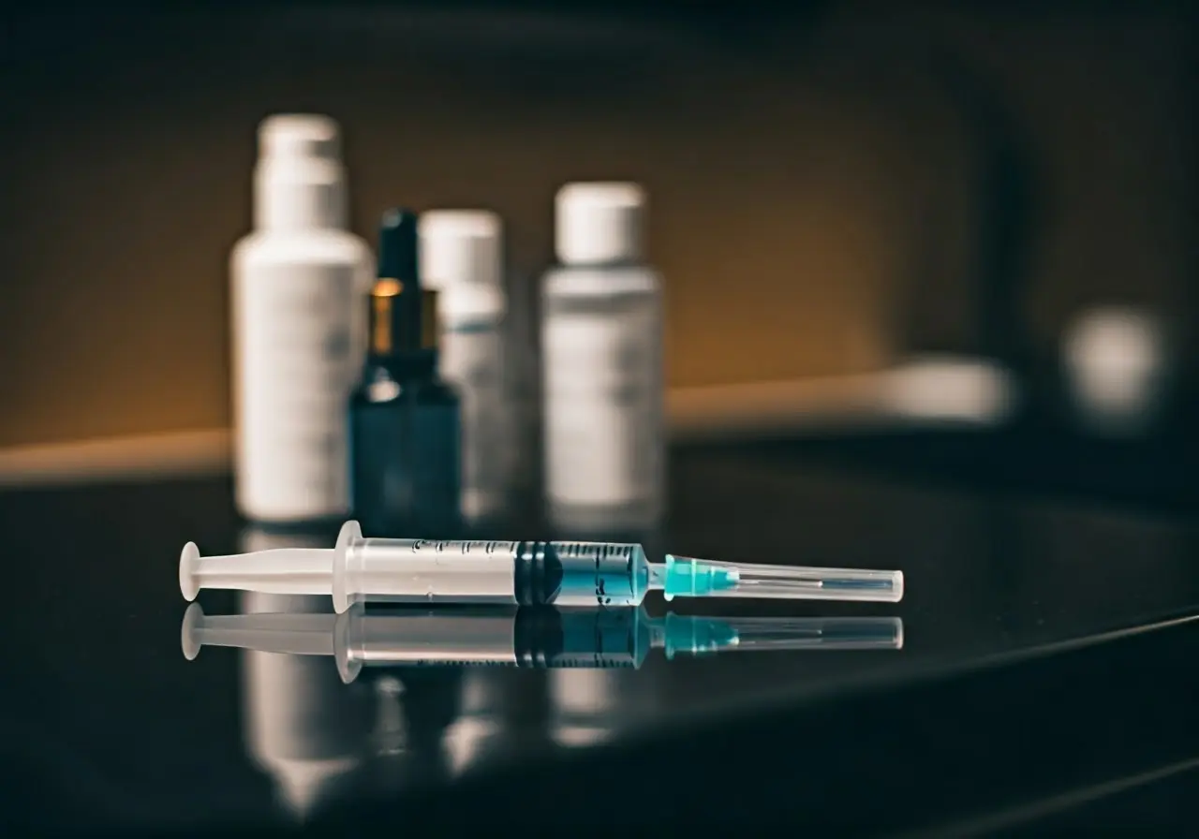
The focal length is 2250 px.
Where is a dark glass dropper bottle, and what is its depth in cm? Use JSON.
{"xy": [403, 404], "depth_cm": 62.8}
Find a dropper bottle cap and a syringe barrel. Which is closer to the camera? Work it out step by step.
Dropper bottle cap: at (401, 292), depth ≈ 62.5 cm
Syringe barrel: at (486, 572), depth ≈ 54.2 cm
Compare the depths: 54.2 < 62.5
Closer to the camera: syringe barrel
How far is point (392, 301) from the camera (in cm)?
62.5
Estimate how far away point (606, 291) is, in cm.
65.5
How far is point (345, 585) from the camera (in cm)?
54.2
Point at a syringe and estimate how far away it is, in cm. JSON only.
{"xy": [514, 576], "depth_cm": 54.3}
